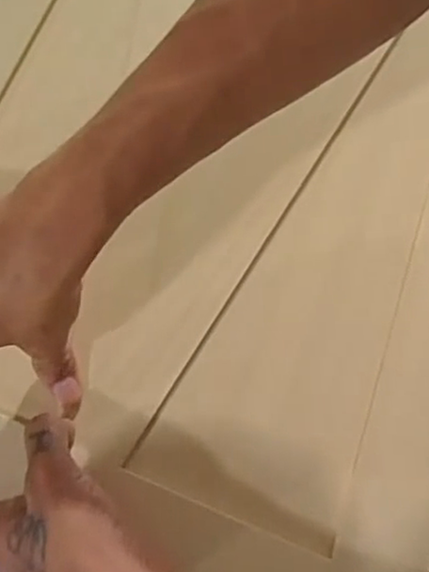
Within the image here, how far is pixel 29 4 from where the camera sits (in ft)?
1.36

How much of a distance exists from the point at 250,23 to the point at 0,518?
0.26 m

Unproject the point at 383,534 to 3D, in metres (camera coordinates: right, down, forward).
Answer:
(0.087, 0.127, 0.374)

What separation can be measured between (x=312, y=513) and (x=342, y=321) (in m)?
0.11

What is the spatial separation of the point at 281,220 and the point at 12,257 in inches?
7.20

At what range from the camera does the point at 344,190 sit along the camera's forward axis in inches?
16.01

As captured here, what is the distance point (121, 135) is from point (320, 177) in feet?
0.59

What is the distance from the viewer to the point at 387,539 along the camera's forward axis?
0.37 m

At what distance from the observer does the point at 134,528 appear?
1.171 ft

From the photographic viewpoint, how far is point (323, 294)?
1.295 ft

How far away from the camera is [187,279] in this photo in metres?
0.39

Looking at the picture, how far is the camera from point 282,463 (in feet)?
1.25

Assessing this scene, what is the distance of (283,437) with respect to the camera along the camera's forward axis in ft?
1.26

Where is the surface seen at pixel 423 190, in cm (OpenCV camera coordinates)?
(12.9, -6.3, 41.0)

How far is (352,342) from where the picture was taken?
0.39m

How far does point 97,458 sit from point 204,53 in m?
0.23

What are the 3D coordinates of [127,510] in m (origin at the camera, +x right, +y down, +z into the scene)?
(-0.049, 0.116, 0.359)

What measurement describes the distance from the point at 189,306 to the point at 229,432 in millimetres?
74
